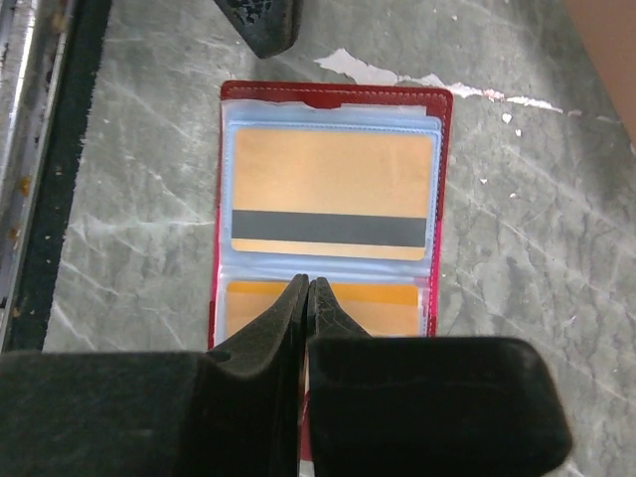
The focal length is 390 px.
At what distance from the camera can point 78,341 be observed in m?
0.188

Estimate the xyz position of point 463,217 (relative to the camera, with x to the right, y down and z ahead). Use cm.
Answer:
(6.4, -0.9, 18.0)

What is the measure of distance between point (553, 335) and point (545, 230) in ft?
0.161

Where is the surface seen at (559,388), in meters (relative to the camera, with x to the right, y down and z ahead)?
(0.109, 0.071, 0.180)

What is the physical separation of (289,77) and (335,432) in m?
0.178

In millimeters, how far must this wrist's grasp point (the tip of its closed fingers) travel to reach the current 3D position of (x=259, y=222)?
42

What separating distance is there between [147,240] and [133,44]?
0.309ft

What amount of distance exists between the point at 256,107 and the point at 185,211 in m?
0.059

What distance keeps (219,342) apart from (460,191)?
13.0 cm

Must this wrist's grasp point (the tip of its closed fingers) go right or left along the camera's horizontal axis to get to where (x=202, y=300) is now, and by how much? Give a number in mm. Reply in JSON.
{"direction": "left", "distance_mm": 55}

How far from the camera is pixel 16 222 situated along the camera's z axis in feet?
0.650

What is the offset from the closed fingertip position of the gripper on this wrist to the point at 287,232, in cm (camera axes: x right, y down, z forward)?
(-1.4, -1.8, 2.3)

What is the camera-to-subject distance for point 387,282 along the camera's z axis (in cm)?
17.3

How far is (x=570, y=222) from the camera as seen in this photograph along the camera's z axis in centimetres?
17.8

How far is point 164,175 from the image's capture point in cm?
18.5

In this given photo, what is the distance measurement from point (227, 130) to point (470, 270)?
12.8cm

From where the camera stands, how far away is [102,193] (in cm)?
18.6

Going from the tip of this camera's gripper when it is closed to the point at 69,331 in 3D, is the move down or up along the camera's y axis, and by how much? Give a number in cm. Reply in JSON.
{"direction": "down", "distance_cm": 3.0}

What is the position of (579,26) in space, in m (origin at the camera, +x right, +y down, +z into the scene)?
(0.114, -0.094, 0.173)

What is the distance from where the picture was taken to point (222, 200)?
6.89 inches

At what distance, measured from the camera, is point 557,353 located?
18.0cm

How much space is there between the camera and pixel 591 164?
0.177m
